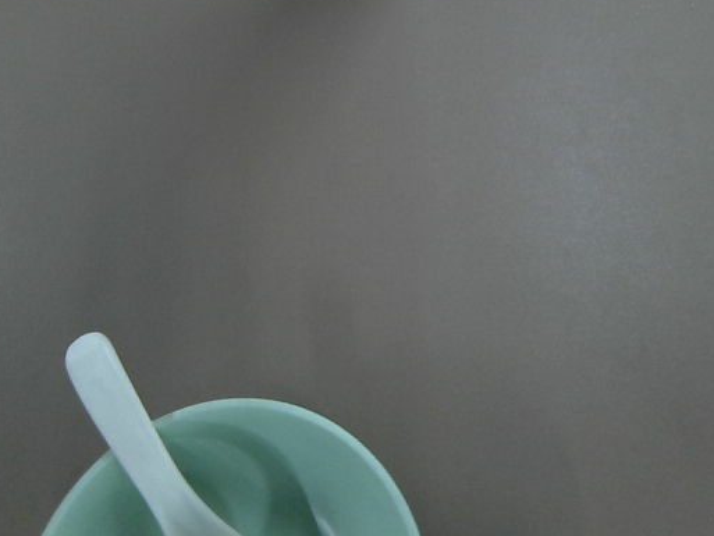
<question>What's the camera-distance offset of pixel column 512, row 112 beyond pixel column 283, row 494? Answer in inches.</question>
<answer>3.7 in</answer>
<question>Tell me the distance between the camera and pixel column 358, row 75. Answer in inches.</question>
<answer>14.8 in</answer>
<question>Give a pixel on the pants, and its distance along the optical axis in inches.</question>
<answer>The camera can't see the pants from here.</answer>
